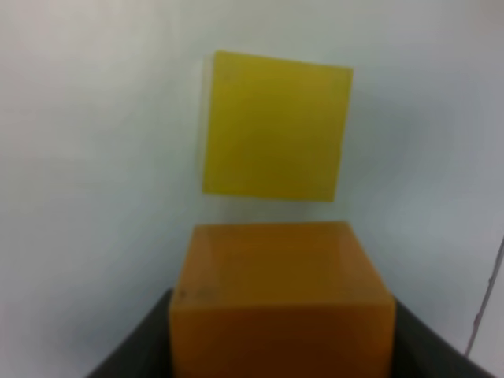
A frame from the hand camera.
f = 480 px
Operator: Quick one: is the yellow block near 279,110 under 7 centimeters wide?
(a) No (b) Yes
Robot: b
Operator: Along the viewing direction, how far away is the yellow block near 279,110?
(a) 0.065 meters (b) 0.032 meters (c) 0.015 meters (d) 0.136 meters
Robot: d
